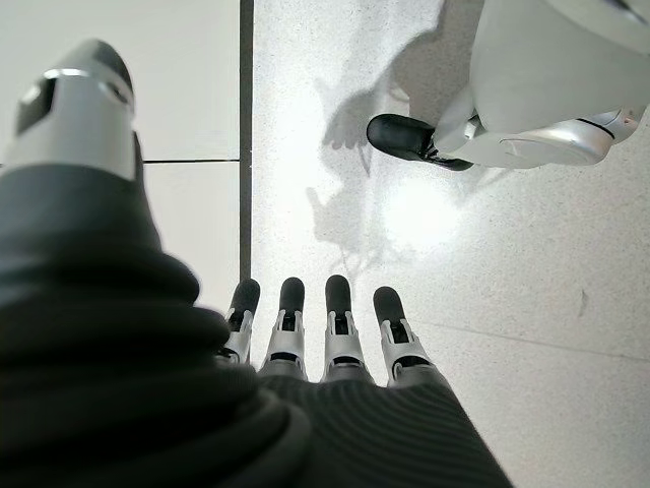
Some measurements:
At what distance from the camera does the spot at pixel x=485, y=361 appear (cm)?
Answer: I'd say 64.0 centimetres.
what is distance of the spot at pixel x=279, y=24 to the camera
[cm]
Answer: The spot at pixel x=279, y=24 sits about 56.3 centimetres away.
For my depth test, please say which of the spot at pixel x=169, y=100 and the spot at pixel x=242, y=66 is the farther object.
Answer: Looks like the spot at pixel x=242, y=66.
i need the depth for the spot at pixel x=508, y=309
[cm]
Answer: It's about 61.0 centimetres away.
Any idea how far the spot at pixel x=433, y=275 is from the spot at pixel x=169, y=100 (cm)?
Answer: Roughly 53.4 centimetres in a straight line.
